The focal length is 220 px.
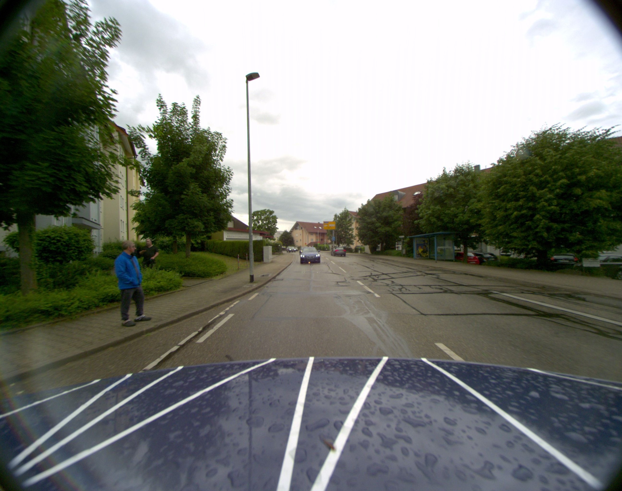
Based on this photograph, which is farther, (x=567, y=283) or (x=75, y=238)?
(x=567, y=283)

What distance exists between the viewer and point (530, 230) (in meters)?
10.7

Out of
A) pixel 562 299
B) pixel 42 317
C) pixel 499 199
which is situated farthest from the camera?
pixel 499 199

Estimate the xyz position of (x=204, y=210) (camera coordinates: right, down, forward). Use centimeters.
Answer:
(-531, -184, 1079)

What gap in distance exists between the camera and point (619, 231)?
930cm

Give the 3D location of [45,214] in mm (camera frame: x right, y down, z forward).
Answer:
(-5943, -741, 4873)

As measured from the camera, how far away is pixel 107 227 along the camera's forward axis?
2331 centimetres

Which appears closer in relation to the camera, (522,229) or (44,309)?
(44,309)

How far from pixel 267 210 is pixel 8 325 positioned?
51.0 metres

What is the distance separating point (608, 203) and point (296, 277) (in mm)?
13932

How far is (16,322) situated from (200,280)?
597cm

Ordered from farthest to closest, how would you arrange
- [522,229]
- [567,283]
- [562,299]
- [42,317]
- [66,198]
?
[522,229] → [567,283] → [562,299] → [66,198] → [42,317]

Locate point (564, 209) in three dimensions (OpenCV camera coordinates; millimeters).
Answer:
(11716, -1799, 10153)

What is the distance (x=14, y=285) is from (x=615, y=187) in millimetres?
21085

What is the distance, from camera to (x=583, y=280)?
34.2ft

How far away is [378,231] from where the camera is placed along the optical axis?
2987 cm

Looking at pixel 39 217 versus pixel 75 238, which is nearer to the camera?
pixel 39 217

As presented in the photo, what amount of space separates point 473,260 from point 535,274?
9020 mm

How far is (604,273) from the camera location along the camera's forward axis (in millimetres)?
10451

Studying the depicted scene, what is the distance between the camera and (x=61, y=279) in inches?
244

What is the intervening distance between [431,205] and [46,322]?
70.9ft

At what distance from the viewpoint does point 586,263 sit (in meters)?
9.83

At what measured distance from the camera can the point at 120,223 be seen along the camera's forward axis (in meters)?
24.0
